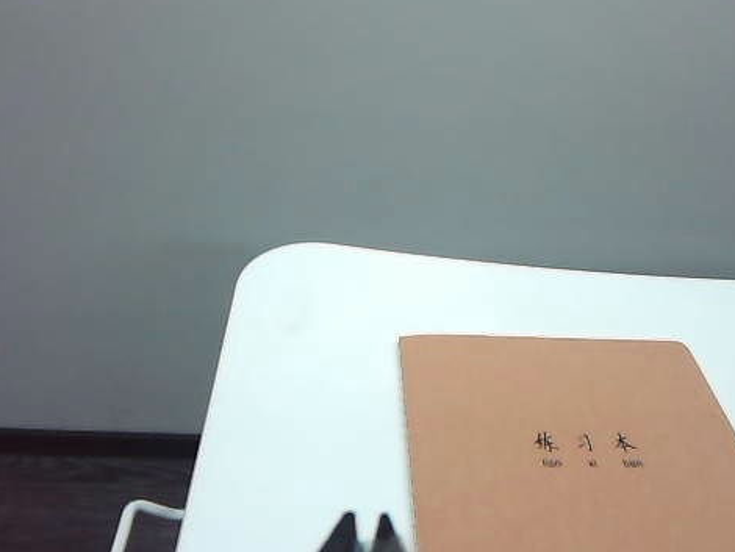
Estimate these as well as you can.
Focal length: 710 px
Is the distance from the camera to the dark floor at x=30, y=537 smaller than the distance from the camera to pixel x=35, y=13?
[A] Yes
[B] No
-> B
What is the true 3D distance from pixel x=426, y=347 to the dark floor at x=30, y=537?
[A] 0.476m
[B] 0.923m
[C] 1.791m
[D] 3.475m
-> B
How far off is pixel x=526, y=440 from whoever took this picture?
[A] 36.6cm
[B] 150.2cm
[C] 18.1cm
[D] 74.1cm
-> A
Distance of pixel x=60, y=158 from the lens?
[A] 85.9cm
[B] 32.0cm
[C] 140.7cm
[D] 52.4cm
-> A
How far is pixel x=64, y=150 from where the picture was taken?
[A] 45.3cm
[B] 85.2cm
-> B
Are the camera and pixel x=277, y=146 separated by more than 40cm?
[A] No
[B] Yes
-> B
